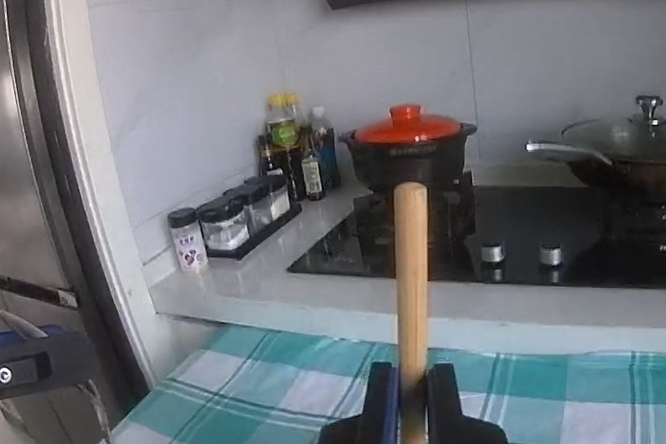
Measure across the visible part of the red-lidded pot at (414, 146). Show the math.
True size: about 20.3 cm
Opposite edges: (349, 151), (464, 141)
Apparent size = sqrt((464 - 349)^2 + (151 - 141)^2) = 115 px
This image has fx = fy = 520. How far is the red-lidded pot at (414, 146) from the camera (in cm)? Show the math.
Depth = focal length * true size / apparent size = 520 * 20.3 / 115 = 91.8 cm
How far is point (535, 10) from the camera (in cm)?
99.8
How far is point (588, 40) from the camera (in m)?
0.99
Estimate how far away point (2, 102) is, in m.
0.74
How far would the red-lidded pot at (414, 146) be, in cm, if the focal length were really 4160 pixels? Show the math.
Depth = focal length * true size / apparent size = 4160 * 20.3 / 115 = 734.3 cm
